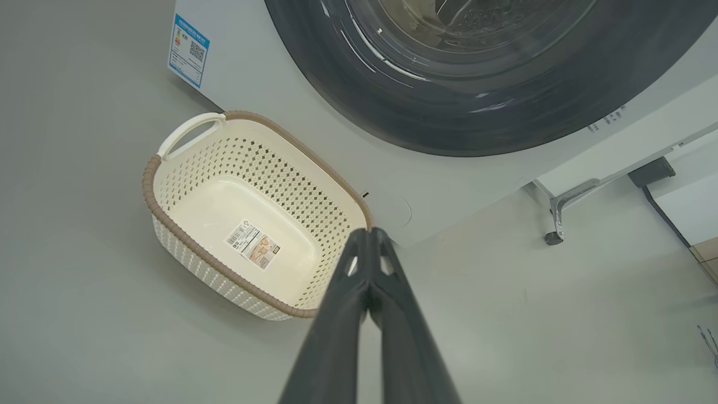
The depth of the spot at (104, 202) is 452 millimeters.
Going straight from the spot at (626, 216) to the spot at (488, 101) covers 2386 millimeters.
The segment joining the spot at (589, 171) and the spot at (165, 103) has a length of 1334 millimeters.
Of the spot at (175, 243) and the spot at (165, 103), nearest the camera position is the spot at (175, 243).
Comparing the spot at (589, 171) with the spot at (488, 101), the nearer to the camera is the spot at (488, 101).
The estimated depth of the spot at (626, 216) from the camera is 2053 millimeters.
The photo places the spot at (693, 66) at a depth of 297 millimeters.
